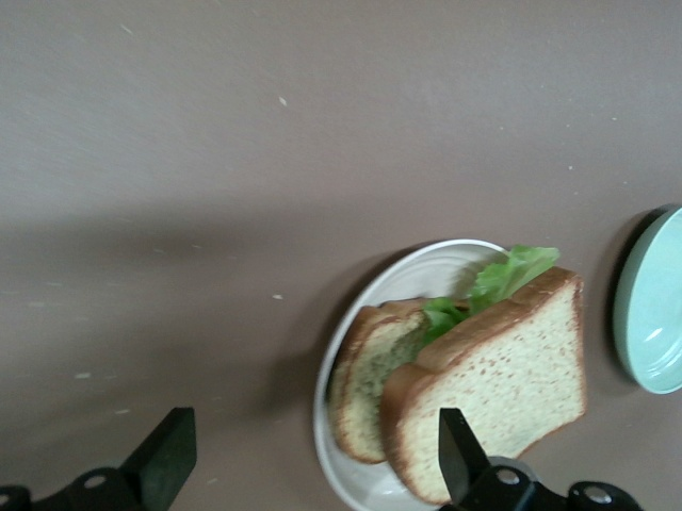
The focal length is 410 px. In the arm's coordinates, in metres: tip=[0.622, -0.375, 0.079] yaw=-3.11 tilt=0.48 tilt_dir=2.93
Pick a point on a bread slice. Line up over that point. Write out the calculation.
Bread slice: pixel (507, 366)
Where the gripper would land: (258, 340)
Offset right in the picture ≈ 0.129 m
Offset up in the picture ≈ -0.017 m
Picture right, in the arm's axes = (cos(yaw), sin(yaw)) = (cos(-3.11), sin(-3.11)) = (-1.000, -0.032)
Picture up, in the arm's axes = (-sin(yaw), cos(yaw)) = (0.032, -1.000)
Move = offset right · picture right + offset up · picture up = 0.129 · (-1.000, -0.032) + (-0.017) · (0.032, -1.000) = (-0.130, 0.013) m
New position = tip + move = (0.622, -0.375) + (-0.130, 0.013) = (0.492, -0.362) m
Length of the move = √((-0.130)² + 0.013²) = 0.131 m
Lined up before the move (within 0.02 m)? 0.131 ≥ 0.02, so no
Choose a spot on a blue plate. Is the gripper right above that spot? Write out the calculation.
Blue plate: pixel (647, 303)
Where the gripper would land: (258, 340)
Offset right in the picture ≈ 0.410 m
Offset up in the picture ≈ -0.042 m (measured in the arm's xy plane; from this camera angle, the point appears above the landing spot)
Picture right, in the arm's axes = (cos(yaw), sin(yaw)) = (cos(-3.11), sin(-3.11)) = (-1.000, -0.032)
Picture up, in the arm's axes = (-sin(yaw), cos(yaw)) = (0.032, -1.000)
Move = offset right · picture right + offset up · picture up = 0.410 · (-1.000, -0.032) + (-0.042) · (0.032, -1.000) = (-0.411, 0.029) m
New position = tip + move = (0.622, -0.375) + (-0.411, 0.029) = (0.211, -0.346) m
Length of the move = √((-0.411)² + 0.029²) = 0.412 m
Lined up (within 0.02 m)? 0.412 ≥ 0.02, so no
